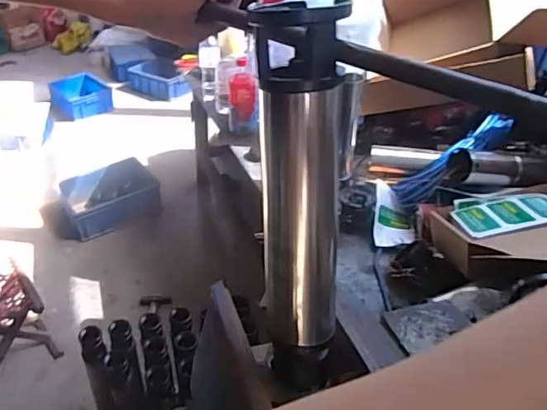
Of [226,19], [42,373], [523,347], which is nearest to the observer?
[523,347]

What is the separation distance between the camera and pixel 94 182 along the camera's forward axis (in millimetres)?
2276

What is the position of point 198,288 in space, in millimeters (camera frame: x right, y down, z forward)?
(-285, 308, 1825)

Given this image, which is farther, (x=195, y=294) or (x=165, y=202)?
(x=165, y=202)

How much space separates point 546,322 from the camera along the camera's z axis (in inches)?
9.26

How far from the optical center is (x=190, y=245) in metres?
1.99

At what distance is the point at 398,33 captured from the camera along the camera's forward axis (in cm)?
157.2

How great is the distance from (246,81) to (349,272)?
2.105 ft

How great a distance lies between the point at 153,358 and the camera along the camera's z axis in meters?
1.15

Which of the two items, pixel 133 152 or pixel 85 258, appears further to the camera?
pixel 133 152

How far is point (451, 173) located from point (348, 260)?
28.2 centimetres

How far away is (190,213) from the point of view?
6.967ft

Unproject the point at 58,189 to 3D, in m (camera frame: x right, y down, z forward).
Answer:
(-0.965, -0.068, 2.108)

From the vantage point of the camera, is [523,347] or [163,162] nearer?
[523,347]

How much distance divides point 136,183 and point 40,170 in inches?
29.10

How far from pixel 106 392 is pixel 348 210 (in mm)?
687

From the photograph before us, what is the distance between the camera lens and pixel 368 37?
1.31 metres

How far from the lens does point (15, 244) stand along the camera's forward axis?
200.7 cm

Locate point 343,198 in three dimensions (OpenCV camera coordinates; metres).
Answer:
(0.143, -0.014, 1.124)

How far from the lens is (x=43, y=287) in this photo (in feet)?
5.97

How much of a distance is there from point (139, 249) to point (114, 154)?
3.317ft

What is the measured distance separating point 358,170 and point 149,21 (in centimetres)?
91.7

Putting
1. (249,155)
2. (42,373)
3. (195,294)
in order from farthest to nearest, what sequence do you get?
(195,294), (42,373), (249,155)
